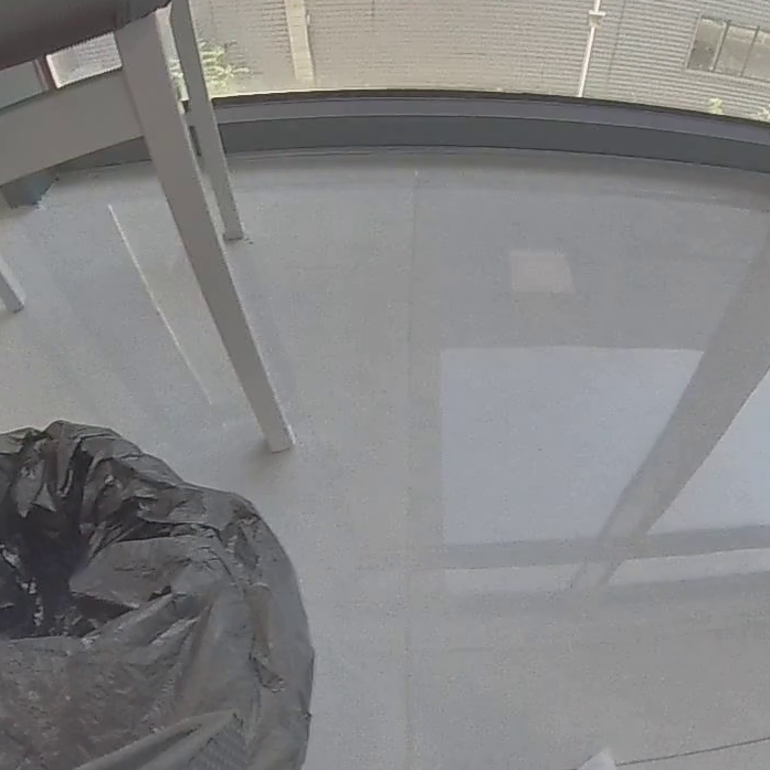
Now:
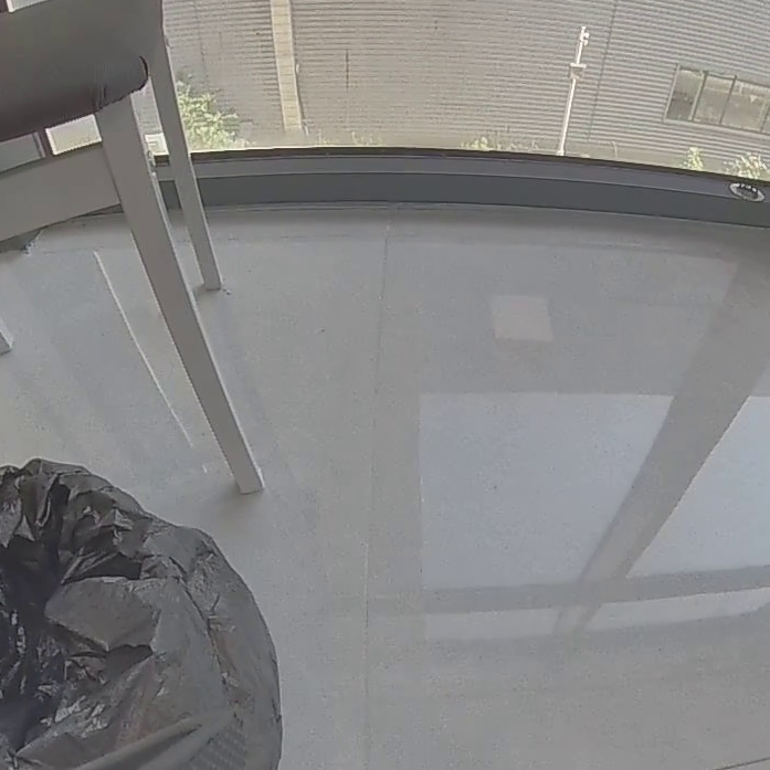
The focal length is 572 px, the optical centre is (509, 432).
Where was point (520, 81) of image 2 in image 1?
[547, 26]
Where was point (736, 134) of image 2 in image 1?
[759, 85]
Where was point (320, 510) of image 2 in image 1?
[351, 470]
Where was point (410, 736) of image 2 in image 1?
[451, 703]
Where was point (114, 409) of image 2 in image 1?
[130, 369]
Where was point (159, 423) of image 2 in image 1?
[178, 382]
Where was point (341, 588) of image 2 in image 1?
[375, 550]
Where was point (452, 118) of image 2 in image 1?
[476, 65]
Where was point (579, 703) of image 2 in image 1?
[624, 667]
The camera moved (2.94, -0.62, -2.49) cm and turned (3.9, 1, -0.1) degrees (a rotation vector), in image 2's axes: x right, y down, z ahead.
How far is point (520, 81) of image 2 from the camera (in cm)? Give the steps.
Match in image 1: (547, 26)
Lens distortion: too large to triangulate
Depth by eye ~ 87.3 cm
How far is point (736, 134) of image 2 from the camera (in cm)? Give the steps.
Match in image 1: (759, 85)
Lens distortion: too large to triangulate
Depth by eye ~ 97.1 cm
